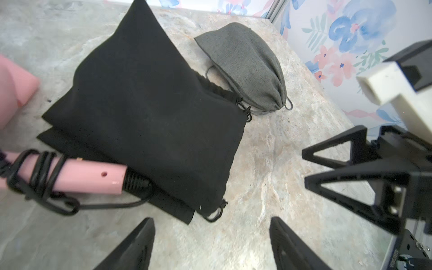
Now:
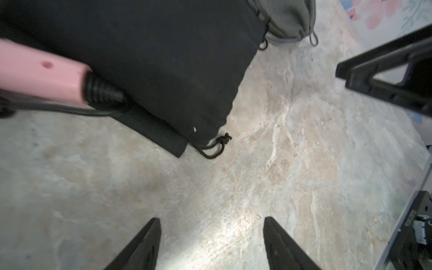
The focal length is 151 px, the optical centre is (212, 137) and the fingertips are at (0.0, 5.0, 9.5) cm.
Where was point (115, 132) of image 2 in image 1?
[141, 208]
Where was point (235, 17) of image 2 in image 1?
[225, 114]
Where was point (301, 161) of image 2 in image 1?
[287, 214]
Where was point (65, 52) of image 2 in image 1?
[112, 158]
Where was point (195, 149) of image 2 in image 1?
[200, 215]
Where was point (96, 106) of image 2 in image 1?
[129, 191]
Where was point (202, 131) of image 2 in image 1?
[205, 206]
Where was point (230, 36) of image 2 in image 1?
[221, 129]
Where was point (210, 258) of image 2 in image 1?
out of view
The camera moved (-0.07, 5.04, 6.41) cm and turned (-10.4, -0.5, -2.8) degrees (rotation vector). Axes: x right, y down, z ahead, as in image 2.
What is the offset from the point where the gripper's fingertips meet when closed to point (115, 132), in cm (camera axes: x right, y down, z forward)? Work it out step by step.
In image 1: (141, 208)
Lens distortion: small, but non-square pixels can throw off triangulation
Depth: about 14.5 cm
Right of the camera = (x - centre x) * depth / focal length = (115 - 212) * 14.5 / 151 = -9.3 cm
Down from the camera = (y - centre y) * depth / focal length = (132 - 137) * 14.5 / 151 = -0.5 cm
Offset = (right, down, depth) - fingertips = (-9.3, -0.5, 14.5) - (0.0, 5.0, 9.5) = (-9.3, -5.5, 5.0) cm
Between the fingers? no
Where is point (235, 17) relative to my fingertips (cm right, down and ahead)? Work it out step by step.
In image 1: (225, 114)
Lens distortion: small, but non-square pixels can throw off triangulation
Depth: about 17.2 cm
Right of the camera: about 2.6 cm
Down from the camera: about -12.8 cm
Offset = (right, down, depth) - fingertips = (2.6, -12.8, 17.2) - (0.0, 5.0, 9.5) = (2.6, -17.8, 7.7) cm
Between the fingers? no
